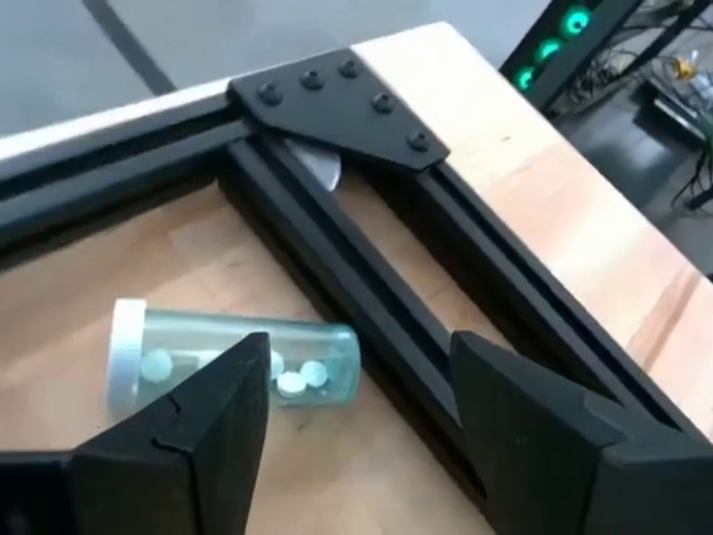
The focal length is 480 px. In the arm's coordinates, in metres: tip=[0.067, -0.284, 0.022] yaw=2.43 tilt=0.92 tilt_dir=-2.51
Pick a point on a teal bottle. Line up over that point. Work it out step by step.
Teal bottle: at (314, 361)
Going straight down, the gripper lands at: (334, 382)
Offset right in the image: about -0.007 m
Offset up in the image: about 0.005 m
Image right, in the arm's axes = (cos(yaw), sin(yaw)) = (cos(2.43), sin(2.43)) = (-0.757, 0.653)
Image up, in the arm's axes = (-sin(yaw), cos(yaw)) = (-0.653, -0.757)
Move = offset right * image right + offset up * image up = -0.007 * (-0.757, 0.653) + 0.005 * (-0.653, -0.757) = (0.002, -0.008) m
Goal = tip + move = (0.067, -0.284) + (0.002, -0.008) = (0.069, -0.292) m
Distance to move = sqrt(0.002^2 + (-0.008)^2) = 0.008 m
Already lined up (within 0.02 m)? 0.008 < 0.02, so yes
